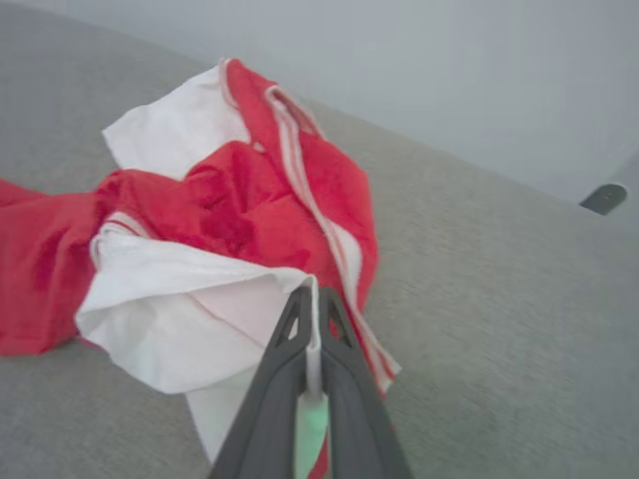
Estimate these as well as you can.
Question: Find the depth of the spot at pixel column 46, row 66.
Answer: 0.321 meters

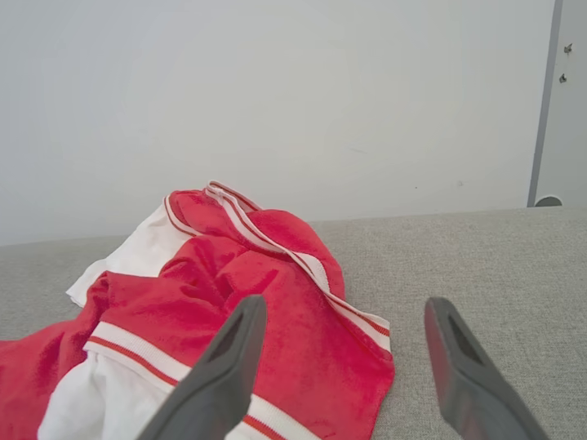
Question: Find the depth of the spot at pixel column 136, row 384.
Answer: 0.214 meters

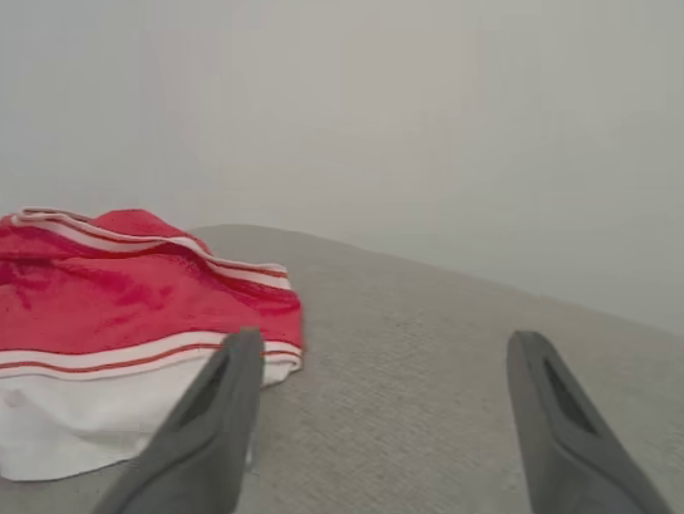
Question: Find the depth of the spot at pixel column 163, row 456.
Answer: 0.083 meters

